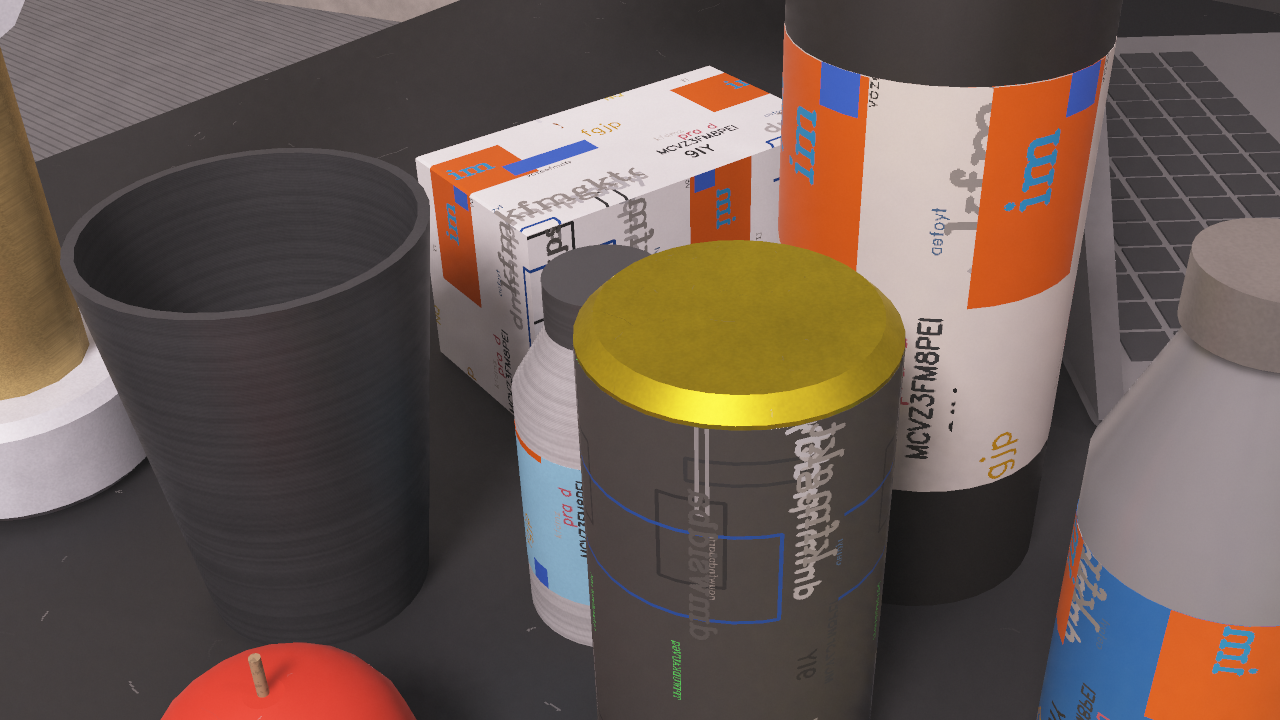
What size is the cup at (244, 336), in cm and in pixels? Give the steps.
Real span ≈ 12.9 cm
Edge pixels: (244, 637), (245, 151)
Apparent span = √((245 - 244)² + (637 - 151)²) = 486 px
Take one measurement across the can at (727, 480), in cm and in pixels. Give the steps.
Real span ≈ 6.2 cm
Edge pixels: (582, 480), (892, 480)
Apparent span = 892 - 582 = 310 px
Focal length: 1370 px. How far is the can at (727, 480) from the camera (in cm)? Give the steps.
Depth = focal length · real span / apparent span = 1370 · 6.2 / 310 = 27.4 cm
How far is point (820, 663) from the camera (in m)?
0.285
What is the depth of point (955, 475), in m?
0.349
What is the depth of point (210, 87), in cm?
297.4
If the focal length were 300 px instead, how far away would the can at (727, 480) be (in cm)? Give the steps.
Depth = focal length · real span / apparent span = 300 · 6.2 / 310 = 6.0 cm
